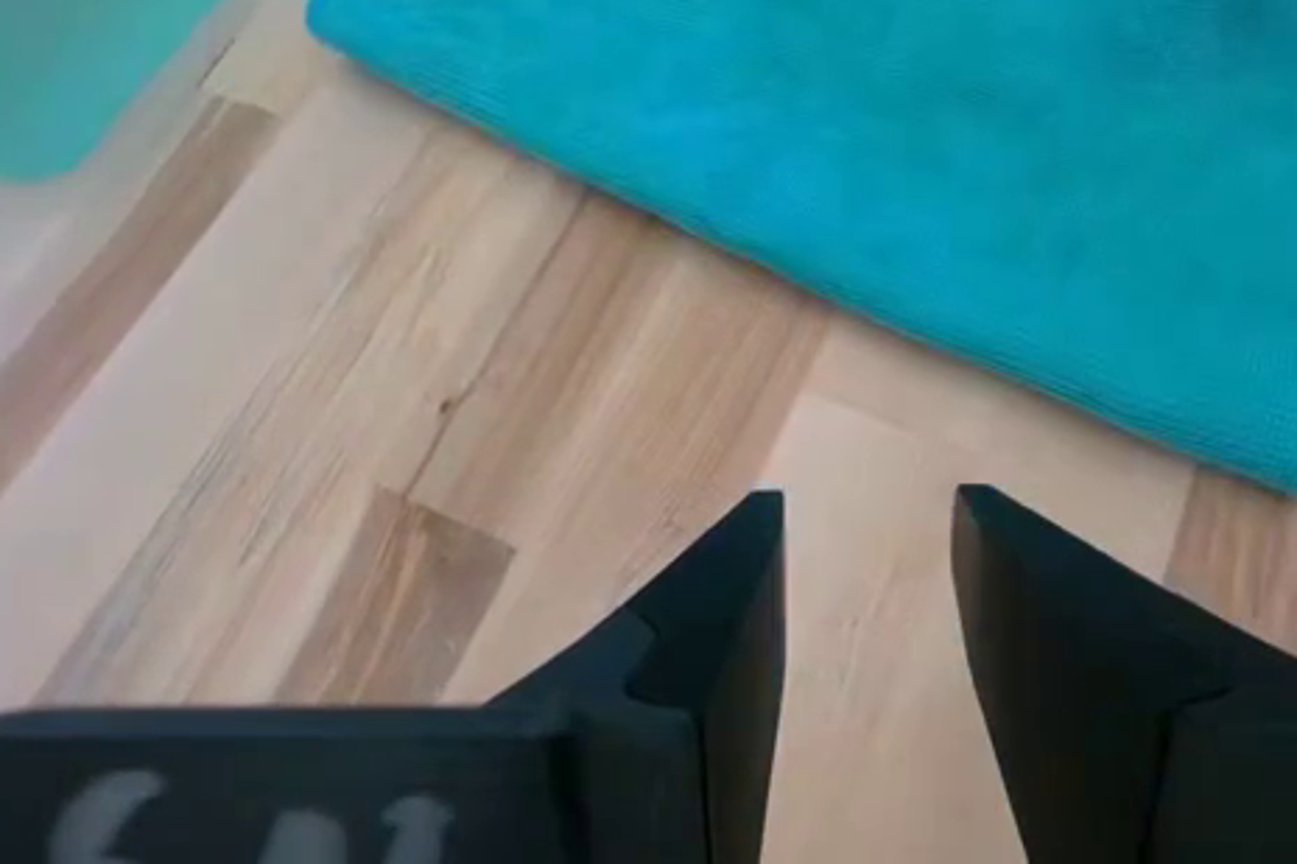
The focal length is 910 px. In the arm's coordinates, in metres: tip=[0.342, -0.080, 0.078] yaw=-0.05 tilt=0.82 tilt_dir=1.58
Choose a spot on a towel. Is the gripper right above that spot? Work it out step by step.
Towel: pixel (912, 110)
Spot straight below the gripper: (858, 653)
Error right in the picture ≈ 0.019 m
Error up in the picture ≈ 0.134 m
Picture right, in the arm's axes = (cos(yaw), sin(yaw)) = (cos(-0.05), sin(-0.05)) = (0.999, -0.050)
Picture up, in the arm's axes = (-sin(yaw), cos(yaw)) = (0.050, 0.999)
Move = error right × picture right + error up × picture up = 0.019 × (0.999, -0.050) + 0.134 × (0.050, 0.999) = (0.026, 0.133) m
New position = tip + move = (0.342, -0.080) + (0.026, 0.133) = (0.368, 0.053) m
Length of the move = √(0.026² + 0.133²) = 0.136 m
Lined up (within 0.02 m)? 0.136 ≥ 0.02, so no
